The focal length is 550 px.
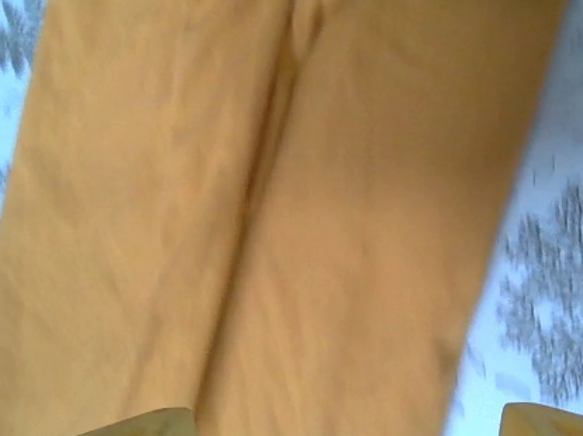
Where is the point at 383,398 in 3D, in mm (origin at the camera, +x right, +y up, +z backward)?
(27, -52, -157)

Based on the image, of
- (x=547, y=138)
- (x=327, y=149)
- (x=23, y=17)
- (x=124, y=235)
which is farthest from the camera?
(x=23, y=17)

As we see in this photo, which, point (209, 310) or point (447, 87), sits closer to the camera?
point (447, 87)

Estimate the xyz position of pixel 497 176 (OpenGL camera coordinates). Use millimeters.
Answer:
(56, 11, -144)

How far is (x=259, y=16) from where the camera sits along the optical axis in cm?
17.2

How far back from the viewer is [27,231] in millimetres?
230

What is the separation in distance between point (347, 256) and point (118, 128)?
102 mm

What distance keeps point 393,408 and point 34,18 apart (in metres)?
0.216

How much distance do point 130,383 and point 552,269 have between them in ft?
0.485

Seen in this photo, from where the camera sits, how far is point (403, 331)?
0.502 ft

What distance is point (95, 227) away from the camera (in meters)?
0.214

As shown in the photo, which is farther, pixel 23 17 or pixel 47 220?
pixel 23 17

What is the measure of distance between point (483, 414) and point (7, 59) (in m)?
0.241

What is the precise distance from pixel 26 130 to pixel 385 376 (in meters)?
0.176

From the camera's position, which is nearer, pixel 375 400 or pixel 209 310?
pixel 375 400

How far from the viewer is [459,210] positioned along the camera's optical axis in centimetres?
14.7

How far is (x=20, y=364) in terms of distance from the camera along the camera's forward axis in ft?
0.761

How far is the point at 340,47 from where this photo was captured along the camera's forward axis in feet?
0.516

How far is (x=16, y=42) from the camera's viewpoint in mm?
250

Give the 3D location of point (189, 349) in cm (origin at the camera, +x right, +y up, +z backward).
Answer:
(-3.3, -4.4, -18.5)

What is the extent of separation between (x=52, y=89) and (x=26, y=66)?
0.106ft

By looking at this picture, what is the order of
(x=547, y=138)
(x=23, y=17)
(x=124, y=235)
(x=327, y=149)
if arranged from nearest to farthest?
(x=547, y=138)
(x=327, y=149)
(x=124, y=235)
(x=23, y=17)

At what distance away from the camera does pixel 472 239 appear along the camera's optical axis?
0.146 m
